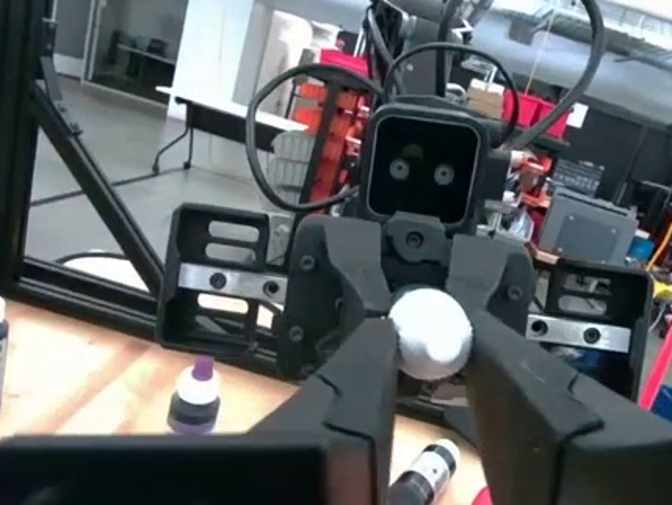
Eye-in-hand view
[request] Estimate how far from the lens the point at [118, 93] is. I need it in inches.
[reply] 209.6 inches.
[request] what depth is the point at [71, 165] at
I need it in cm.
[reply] 52.8 centimeters.
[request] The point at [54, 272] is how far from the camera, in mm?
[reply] 612 millimeters.
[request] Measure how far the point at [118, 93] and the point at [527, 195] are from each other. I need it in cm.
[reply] 463.7 centimeters.
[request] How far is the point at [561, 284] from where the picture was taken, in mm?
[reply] 199 millimeters.
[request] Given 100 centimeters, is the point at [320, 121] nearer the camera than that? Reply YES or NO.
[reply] NO.
